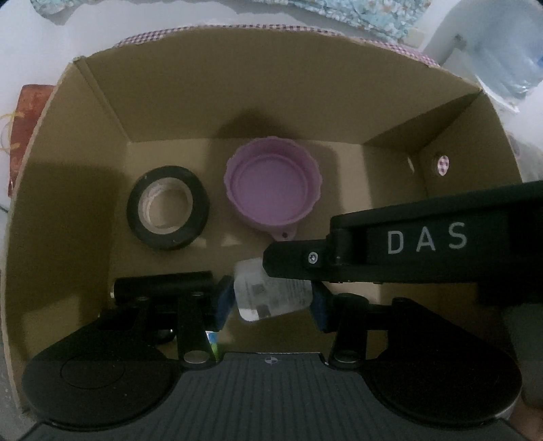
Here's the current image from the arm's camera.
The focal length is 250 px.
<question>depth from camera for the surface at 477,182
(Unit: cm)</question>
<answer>15 centimetres</answer>
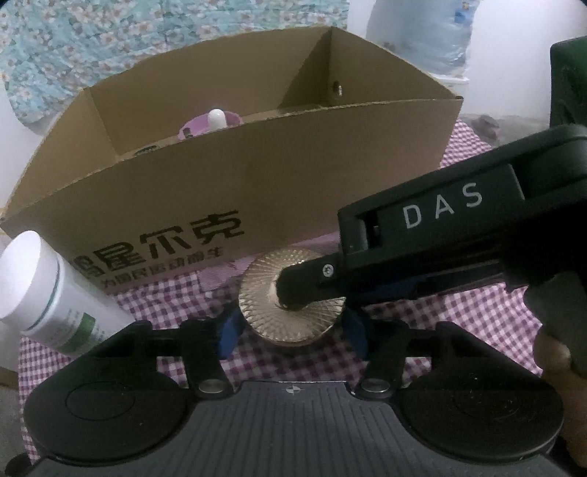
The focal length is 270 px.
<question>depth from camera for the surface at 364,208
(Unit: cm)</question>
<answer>7 centimetres</answer>
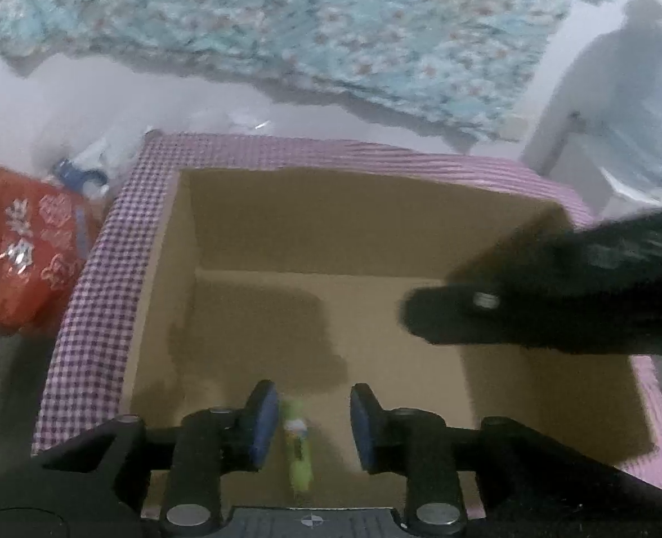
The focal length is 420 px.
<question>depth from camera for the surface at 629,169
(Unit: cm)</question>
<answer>81 centimetres</answer>
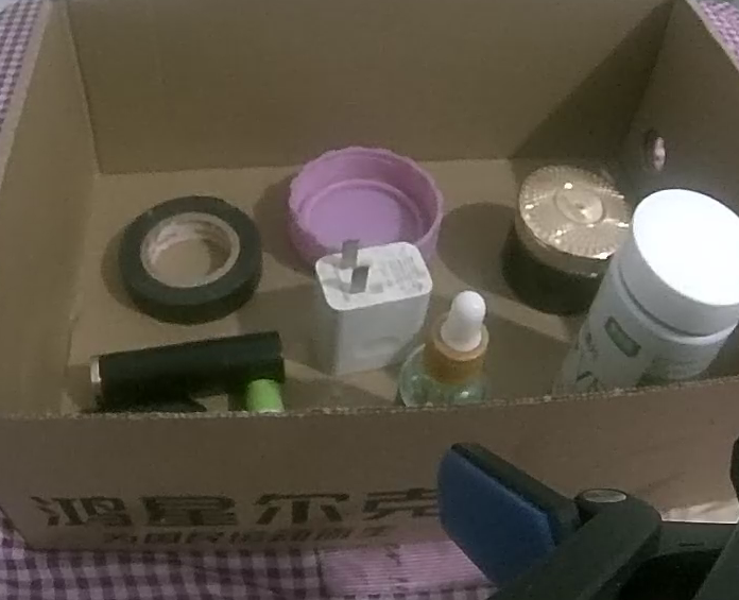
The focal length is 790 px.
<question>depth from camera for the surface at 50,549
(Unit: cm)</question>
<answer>27 centimetres</answer>
